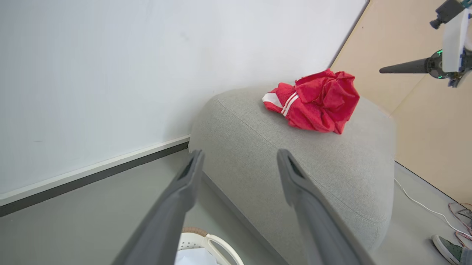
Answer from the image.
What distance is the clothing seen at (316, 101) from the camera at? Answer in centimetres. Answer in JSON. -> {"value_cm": 42.6}
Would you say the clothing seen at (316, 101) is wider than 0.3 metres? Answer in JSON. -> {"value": false}
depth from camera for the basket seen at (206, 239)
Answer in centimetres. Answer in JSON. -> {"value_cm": 39.1}
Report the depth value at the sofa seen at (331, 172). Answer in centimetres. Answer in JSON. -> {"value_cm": 38.9}
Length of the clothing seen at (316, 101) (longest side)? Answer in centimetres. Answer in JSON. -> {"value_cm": 21.3}
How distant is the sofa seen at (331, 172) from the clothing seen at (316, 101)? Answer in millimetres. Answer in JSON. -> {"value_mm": 169}
